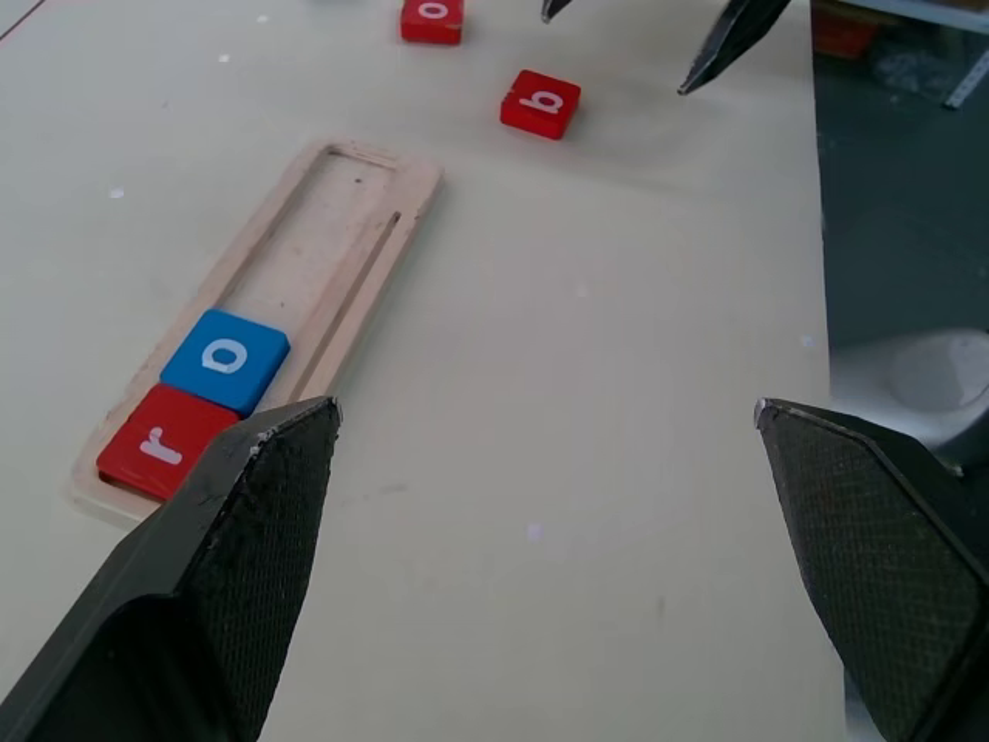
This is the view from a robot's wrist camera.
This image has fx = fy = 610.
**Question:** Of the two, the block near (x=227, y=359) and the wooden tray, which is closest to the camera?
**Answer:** block

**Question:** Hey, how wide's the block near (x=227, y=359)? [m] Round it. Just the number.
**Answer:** 0.03

